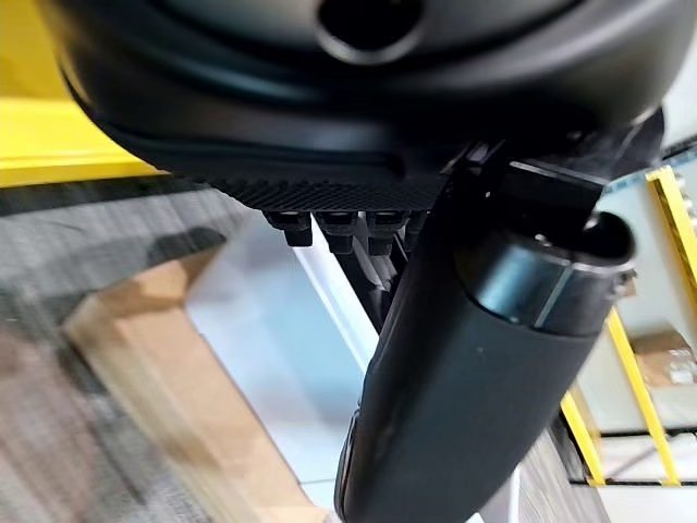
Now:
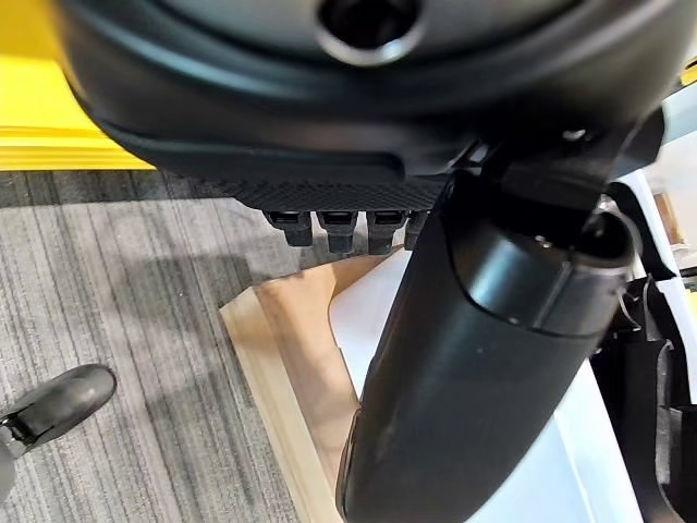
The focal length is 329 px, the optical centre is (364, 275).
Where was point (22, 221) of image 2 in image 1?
out of view
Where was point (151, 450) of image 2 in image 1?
[19, 483]
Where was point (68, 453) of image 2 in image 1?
out of view
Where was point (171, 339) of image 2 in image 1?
[13, 371]
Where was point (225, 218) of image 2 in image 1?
[51, 237]
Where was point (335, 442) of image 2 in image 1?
[211, 415]
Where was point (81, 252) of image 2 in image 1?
out of view
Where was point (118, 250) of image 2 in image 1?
out of view
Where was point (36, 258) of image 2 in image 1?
out of view
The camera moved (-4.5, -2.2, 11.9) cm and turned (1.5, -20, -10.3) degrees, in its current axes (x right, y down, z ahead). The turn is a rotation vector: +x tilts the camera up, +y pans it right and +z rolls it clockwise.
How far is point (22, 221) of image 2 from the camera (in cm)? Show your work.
Same point in image 1: out of view, so can't triangulate
Estimated depth ≈ 46.8 cm
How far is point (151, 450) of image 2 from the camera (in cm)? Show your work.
Same point in image 1: (19, 483)
Lens distortion: too large to triangulate
Estimated depth ≈ 48.8 cm
